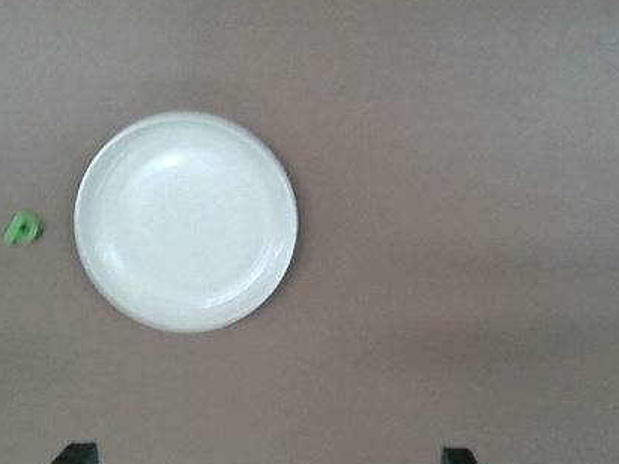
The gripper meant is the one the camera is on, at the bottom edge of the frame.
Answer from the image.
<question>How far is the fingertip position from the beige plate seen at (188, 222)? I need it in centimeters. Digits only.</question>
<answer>40.7</answer>
